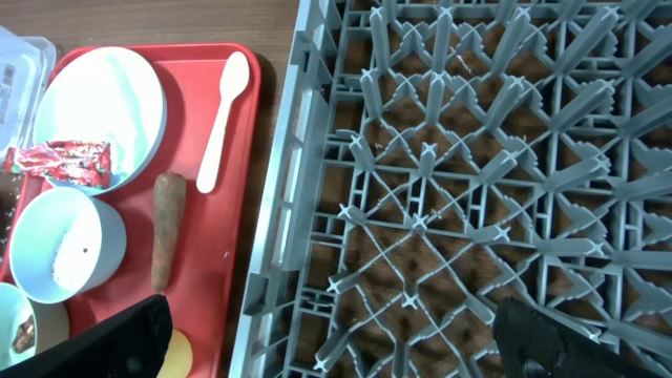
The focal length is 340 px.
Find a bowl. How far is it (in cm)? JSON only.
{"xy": [68, 235], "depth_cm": 38.5}
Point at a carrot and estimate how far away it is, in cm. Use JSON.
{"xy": [171, 183], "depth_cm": 35.1}
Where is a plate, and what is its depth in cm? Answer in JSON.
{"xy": [103, 100], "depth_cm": 42.6}
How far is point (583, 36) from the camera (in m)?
0.257
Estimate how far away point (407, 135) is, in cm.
32.1
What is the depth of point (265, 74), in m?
0.386
